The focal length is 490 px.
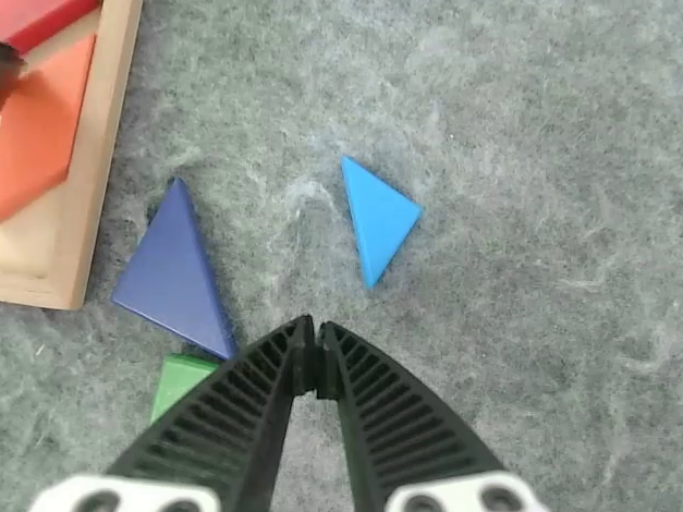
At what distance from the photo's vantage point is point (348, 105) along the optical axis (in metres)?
0.185

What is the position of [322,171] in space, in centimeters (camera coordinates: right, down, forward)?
(-0.7, -3.1, 18.2)

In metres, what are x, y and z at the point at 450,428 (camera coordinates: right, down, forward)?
(0.020, 0.032, 0.090)

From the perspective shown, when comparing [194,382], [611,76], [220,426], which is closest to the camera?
[220,426]

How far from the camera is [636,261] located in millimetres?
184

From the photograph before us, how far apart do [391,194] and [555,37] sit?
0.092 m

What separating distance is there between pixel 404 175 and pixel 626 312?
0.321ft

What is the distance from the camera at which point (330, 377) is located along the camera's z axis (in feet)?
0.389

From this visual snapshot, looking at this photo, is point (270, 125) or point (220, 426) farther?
point (270, 125)

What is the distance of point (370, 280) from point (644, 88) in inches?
5.19

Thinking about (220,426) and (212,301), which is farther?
(212,301)

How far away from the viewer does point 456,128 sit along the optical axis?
186 millimetres

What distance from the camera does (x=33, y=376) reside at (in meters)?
0.174

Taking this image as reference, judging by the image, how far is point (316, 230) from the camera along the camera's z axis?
18.0cm

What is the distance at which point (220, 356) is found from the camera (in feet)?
0.558

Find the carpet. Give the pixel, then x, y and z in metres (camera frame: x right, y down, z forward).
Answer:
[538,157], at (0.075, -0.038, 0.186)

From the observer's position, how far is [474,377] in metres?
0.180

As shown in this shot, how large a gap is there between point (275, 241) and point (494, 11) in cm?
12.3
